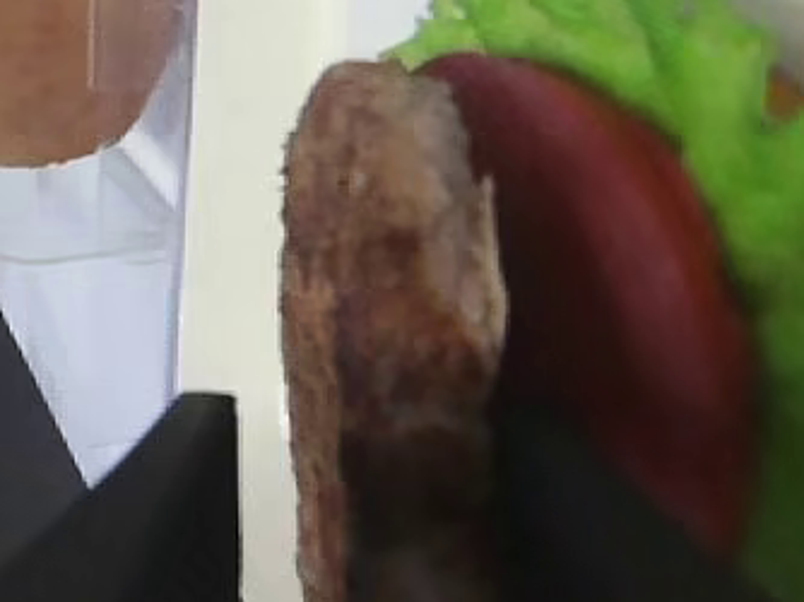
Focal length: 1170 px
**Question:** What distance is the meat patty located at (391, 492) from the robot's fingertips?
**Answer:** 0.8 centimeters.

